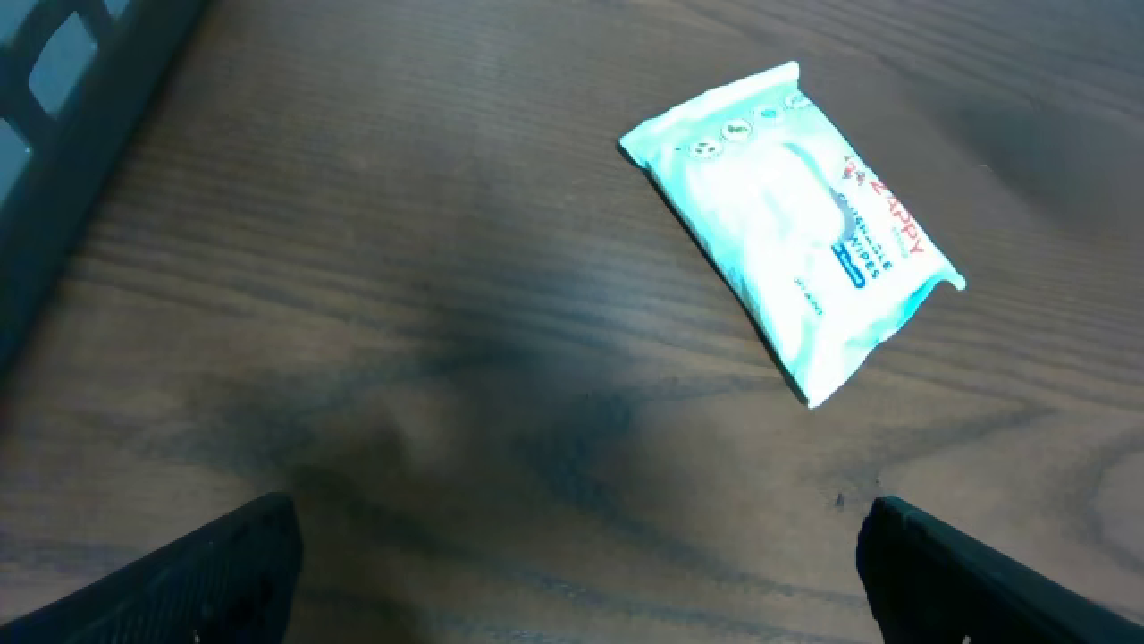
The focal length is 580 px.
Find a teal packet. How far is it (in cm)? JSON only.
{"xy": [824, 253], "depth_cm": 20.5}
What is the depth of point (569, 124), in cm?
24.3
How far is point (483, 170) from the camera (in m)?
0.23
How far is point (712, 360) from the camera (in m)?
0.22
